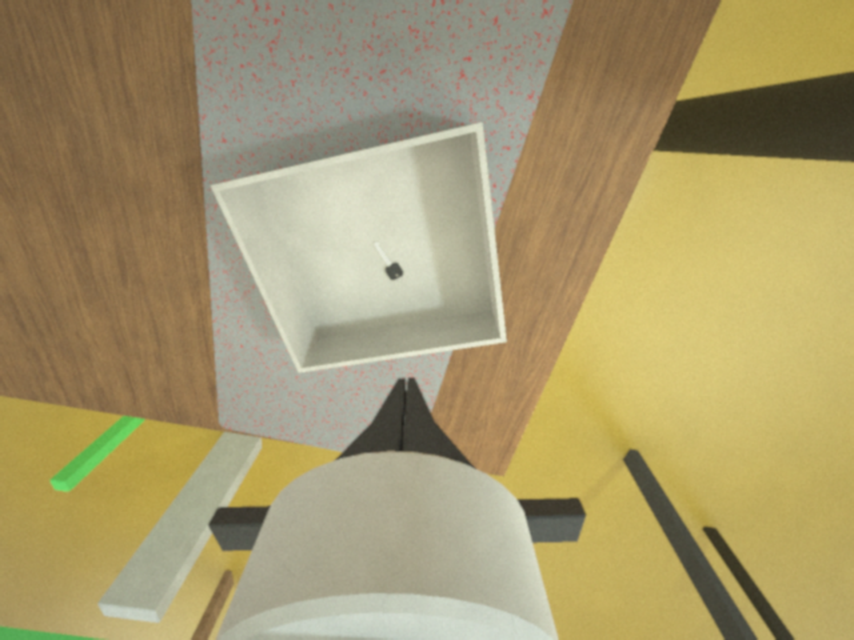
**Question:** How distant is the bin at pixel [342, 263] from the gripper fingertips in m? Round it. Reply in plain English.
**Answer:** Approximately 0.29 metres.

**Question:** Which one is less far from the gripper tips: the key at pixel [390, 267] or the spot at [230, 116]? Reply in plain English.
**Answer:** That would be the key at pixel [390, 267].

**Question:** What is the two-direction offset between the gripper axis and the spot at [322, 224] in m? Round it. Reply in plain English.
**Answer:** Slide 0.11 metres to the left and 0.01 metres up.

